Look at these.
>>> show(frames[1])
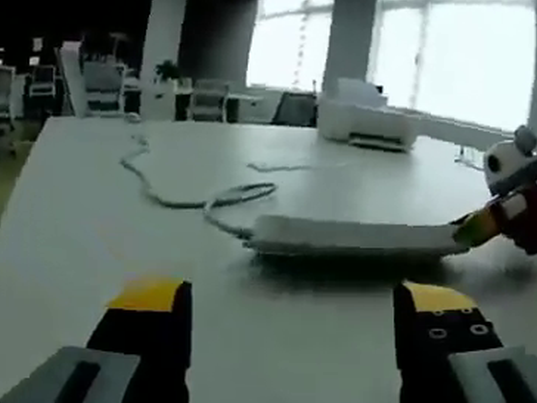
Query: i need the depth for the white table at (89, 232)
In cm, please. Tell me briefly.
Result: Looks like 28.1cm.
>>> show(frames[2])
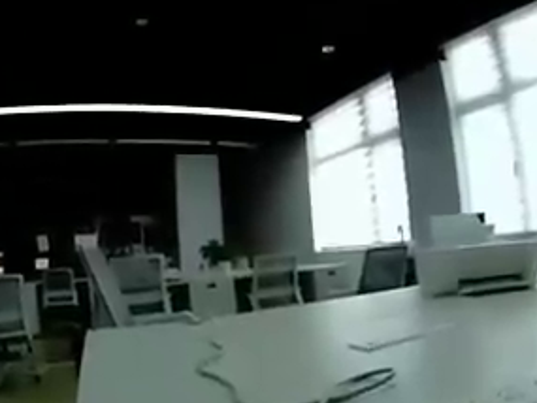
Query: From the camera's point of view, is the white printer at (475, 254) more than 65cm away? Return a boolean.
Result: True
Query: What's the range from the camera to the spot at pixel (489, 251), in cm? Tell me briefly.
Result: 112.4cm.
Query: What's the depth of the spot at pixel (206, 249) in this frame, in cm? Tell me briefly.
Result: Depth: 392.4cm.
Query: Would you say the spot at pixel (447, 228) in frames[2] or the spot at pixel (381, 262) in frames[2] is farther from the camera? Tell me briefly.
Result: Probably the spot at pixel (381, 262) in frames[2].
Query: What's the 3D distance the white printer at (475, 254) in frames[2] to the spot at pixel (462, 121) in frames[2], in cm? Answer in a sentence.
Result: It's about 232.7cm.
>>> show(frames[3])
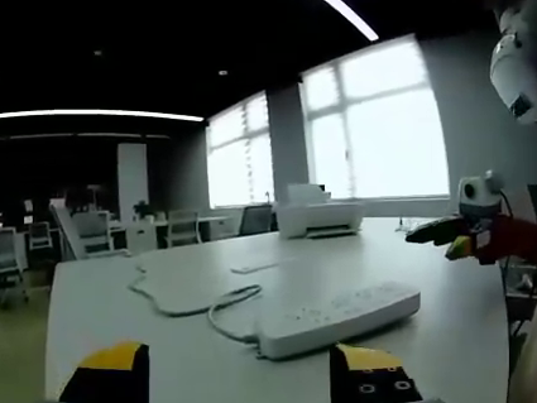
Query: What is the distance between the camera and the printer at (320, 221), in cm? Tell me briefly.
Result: Close to 129.3cm.
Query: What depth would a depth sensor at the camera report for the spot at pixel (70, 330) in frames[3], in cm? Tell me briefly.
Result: Maybe 27.3cm.
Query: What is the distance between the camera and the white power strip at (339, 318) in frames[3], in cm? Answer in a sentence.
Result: I'd estimate 26.8cm.
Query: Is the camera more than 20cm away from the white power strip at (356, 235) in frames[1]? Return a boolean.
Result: True
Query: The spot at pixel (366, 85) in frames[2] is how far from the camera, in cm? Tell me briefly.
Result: 405.8cm or so.
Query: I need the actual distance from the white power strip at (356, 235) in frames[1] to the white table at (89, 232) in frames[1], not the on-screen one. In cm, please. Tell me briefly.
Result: Somewhere around 26.0cm.
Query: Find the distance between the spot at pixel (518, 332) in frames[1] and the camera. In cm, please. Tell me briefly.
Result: Roughly 19.0cm.
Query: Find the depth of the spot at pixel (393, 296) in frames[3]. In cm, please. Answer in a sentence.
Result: It's about 30.9cm away.
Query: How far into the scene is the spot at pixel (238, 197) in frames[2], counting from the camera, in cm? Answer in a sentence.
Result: It's roughly 615.0cm from the lens.
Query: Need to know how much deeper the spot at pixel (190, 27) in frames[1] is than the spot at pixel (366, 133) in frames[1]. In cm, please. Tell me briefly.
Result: 425.9cm, approximately.
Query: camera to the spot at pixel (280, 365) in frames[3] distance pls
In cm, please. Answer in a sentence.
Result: The camera is 23.4cm from the spot at pixel (280, 365) in frames[3].
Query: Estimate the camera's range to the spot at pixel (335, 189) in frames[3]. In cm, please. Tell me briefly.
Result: 315.3cm.
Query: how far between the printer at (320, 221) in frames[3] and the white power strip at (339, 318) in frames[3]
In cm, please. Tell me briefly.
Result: Looks like 104.0cm.
